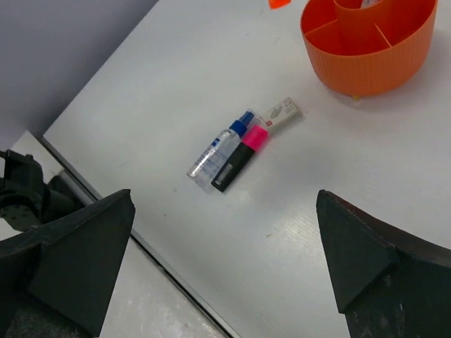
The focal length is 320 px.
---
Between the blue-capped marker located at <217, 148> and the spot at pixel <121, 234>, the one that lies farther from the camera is the blue-capped marker located at <217, 148>.
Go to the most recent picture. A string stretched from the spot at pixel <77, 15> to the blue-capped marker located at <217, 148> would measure 0.48 metres.
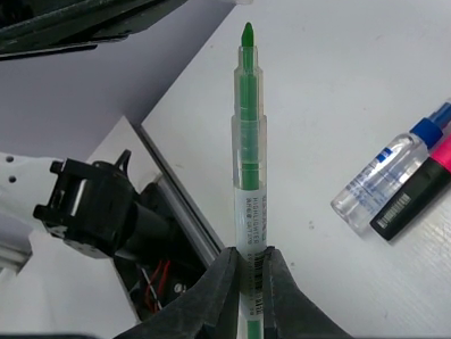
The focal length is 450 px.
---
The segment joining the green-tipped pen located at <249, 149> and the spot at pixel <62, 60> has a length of 0.63 metres.
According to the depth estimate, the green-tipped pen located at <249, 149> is 0.13 metres from the camera.
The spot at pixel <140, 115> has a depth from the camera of 0.77 metres.
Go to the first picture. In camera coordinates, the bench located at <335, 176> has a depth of 0.39 metres.
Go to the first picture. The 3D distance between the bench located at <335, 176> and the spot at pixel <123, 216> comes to 0.30 metres.
